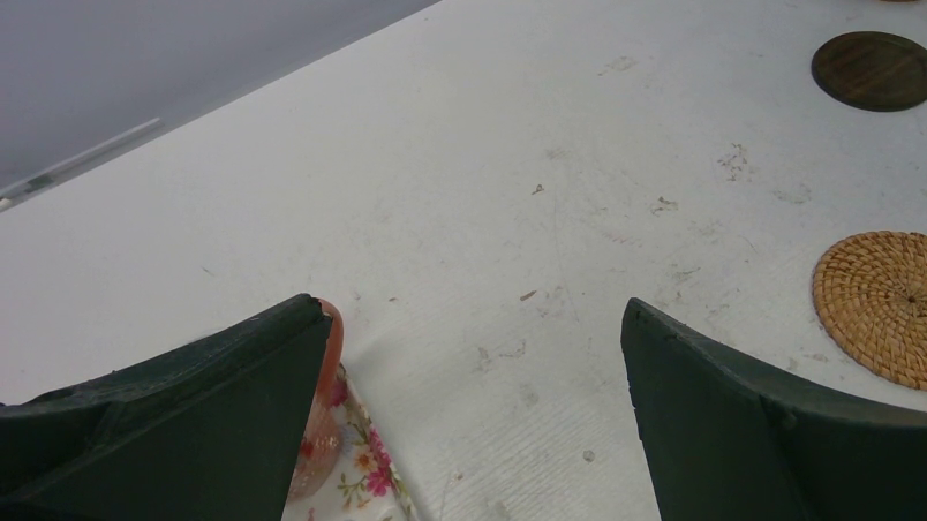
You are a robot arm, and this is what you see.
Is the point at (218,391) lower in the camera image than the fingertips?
yes
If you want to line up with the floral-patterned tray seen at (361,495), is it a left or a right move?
left
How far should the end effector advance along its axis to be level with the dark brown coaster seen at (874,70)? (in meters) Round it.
approximately 0.29 m
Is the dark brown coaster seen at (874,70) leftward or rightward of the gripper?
right
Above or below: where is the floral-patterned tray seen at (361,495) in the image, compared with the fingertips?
below
